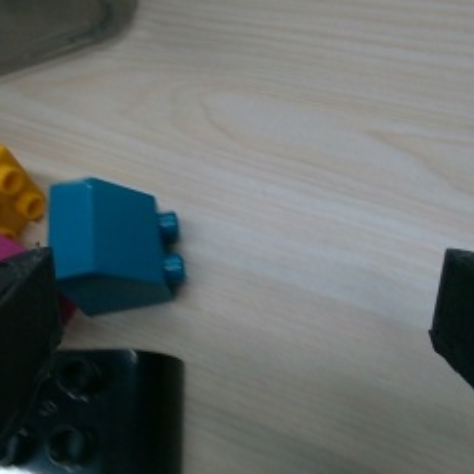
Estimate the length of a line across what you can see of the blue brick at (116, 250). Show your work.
Real size ≈ 4.1 cm
Opposite edges: (105, 183), (127, 309)
Apparent size = √((127 − 105)² + (309 − 183)²) = 128 px
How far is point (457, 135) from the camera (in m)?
0.158
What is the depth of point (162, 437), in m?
0.113
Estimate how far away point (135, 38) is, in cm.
20.6
